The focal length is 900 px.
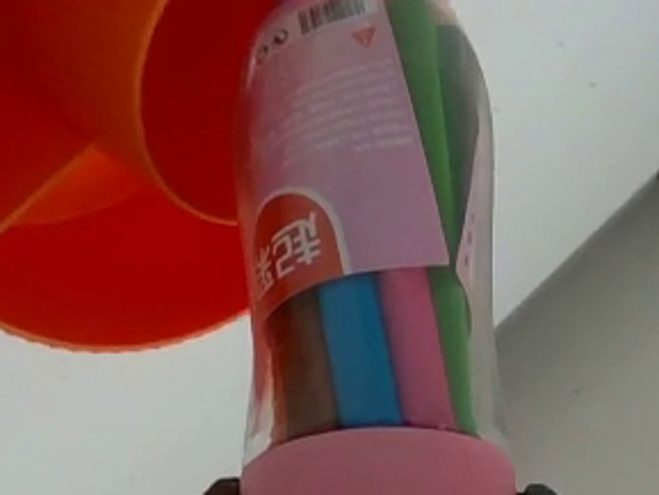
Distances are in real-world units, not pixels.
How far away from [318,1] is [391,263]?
53 mm

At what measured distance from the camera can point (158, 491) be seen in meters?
0.392

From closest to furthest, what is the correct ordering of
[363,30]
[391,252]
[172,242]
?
[391,252]
[363,30]
[172,242]

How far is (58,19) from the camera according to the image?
0.183 meters

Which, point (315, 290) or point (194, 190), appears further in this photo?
point (194, 190)

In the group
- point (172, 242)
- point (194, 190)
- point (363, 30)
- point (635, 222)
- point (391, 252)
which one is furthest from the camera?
point (635, 222)

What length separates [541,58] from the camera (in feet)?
1.455

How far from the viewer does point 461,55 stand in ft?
0.503

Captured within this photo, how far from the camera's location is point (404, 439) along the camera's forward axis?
0.379 feet

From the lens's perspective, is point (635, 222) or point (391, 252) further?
point (635, 222)

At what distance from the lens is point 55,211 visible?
0.873ft

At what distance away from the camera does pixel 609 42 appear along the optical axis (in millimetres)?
479

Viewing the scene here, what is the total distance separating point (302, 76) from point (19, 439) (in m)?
0.231

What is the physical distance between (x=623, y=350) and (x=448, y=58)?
1.580ft

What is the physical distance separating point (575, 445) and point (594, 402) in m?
0.034

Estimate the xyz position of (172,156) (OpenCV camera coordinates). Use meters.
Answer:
(-0.034, -0.019, 0.204)

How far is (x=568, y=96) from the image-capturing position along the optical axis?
475mm

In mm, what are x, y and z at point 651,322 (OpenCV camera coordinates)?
(219, 51, 595)

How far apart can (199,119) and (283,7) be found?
0.054 meters

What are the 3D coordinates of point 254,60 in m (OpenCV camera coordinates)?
(-0.013, -0.032, 0.165)

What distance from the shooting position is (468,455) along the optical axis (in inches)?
4.63

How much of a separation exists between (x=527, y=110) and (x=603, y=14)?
0.064 m

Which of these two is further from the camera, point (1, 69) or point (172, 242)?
point (172, 242)
